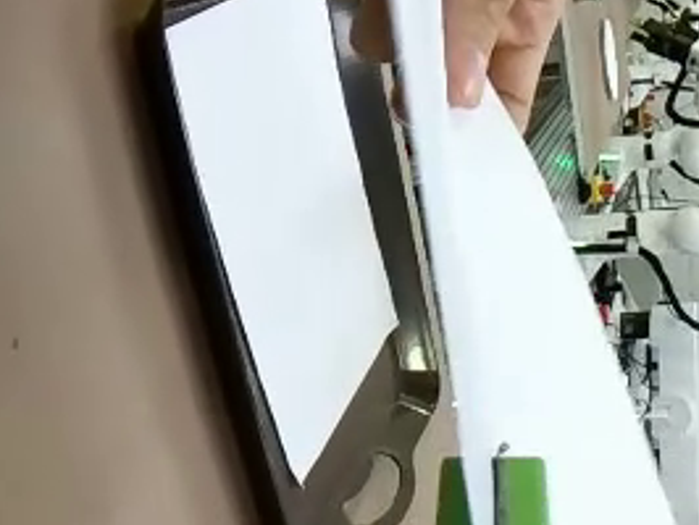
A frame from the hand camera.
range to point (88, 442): 0.43m.
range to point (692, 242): 2.15m.
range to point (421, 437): 0.76m.
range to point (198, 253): 0.50m.
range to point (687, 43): 2.13m.
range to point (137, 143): 0.47m.
